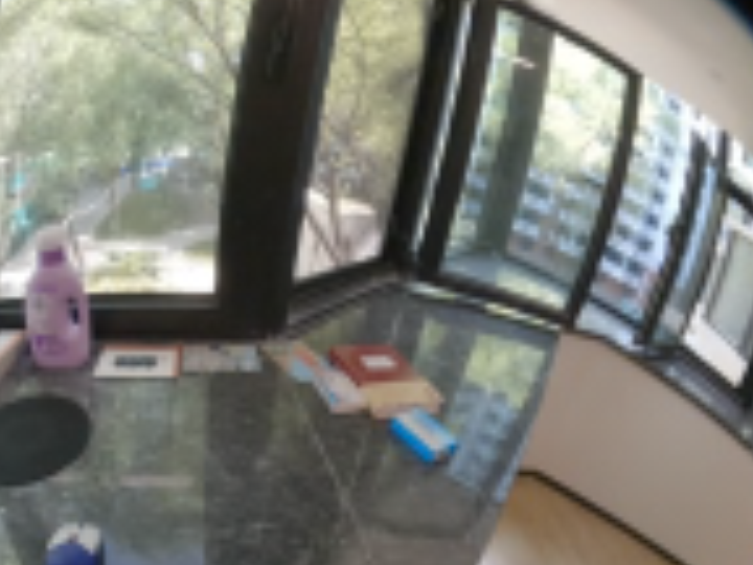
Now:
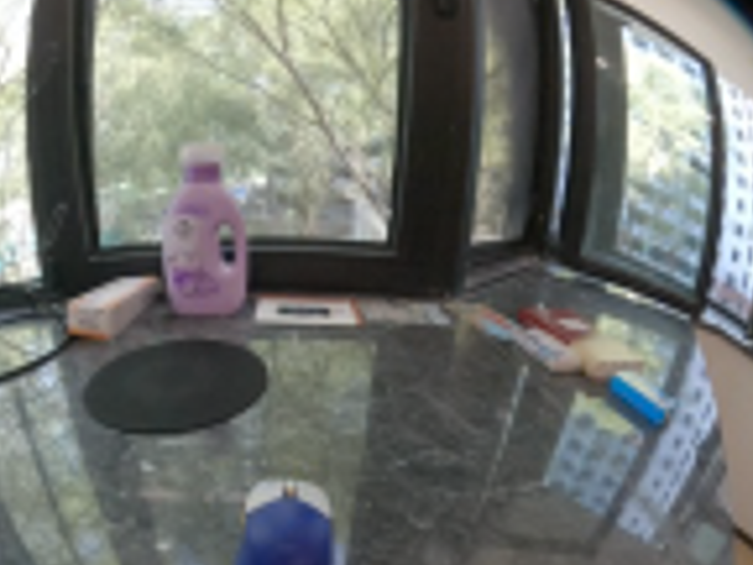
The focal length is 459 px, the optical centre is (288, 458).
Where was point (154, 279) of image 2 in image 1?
[23, 334]
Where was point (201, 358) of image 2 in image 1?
[48, 414]
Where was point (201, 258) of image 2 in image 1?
[52, 326]
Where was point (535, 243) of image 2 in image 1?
[394, 262]
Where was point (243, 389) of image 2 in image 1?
[71, 445]
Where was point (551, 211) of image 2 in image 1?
[414, 232]
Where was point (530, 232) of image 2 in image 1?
[390, 252]
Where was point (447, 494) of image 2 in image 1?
[188, 532]
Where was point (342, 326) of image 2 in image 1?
[160, 378]
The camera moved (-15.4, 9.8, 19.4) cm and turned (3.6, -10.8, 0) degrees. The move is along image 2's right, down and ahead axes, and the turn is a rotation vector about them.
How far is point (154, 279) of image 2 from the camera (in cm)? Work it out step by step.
In image 1: (23, 334)
Lens distortion: too large to triangulate
Depth ≈ 70.8 cm
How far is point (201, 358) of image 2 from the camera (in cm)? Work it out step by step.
In image 1: (48, 414)
Lens distortion: too large to triangulate
Depth ≈ 55.6 cm
